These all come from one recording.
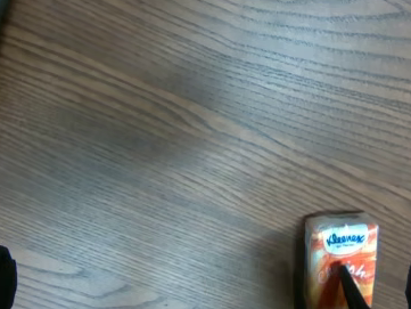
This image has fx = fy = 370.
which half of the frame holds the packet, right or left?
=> Right
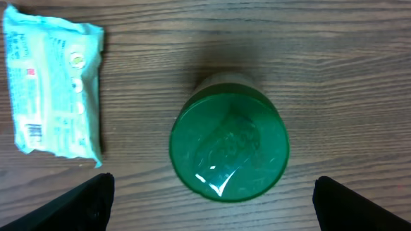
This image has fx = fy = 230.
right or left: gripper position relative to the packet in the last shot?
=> Right
